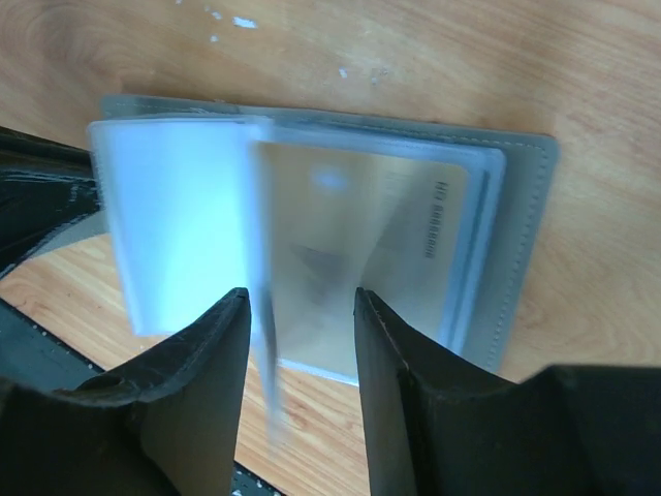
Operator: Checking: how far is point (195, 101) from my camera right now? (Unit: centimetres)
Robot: 16.3 cm
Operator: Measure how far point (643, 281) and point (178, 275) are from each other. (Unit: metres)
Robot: 0.156 m
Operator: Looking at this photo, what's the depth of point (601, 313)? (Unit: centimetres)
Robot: 14.4 cm
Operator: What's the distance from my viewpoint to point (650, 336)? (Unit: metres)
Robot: 0.142 m
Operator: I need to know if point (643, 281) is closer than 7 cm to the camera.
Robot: no
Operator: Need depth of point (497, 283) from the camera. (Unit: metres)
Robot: 0.150 m
